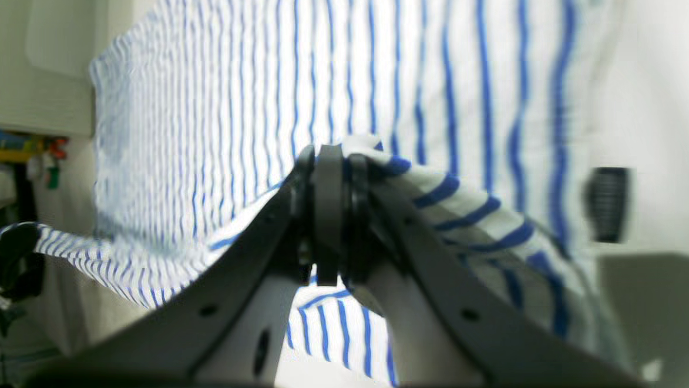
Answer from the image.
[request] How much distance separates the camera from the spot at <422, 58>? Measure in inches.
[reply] 7.6 in
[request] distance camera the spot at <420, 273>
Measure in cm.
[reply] 6.7 cm
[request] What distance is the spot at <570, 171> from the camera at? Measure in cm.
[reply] 14.8 cm
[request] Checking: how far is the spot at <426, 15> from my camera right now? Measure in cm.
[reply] 19.3 cm
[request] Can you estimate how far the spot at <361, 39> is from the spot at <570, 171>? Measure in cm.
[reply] 15.1 cm
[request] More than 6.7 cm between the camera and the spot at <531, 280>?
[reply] yes
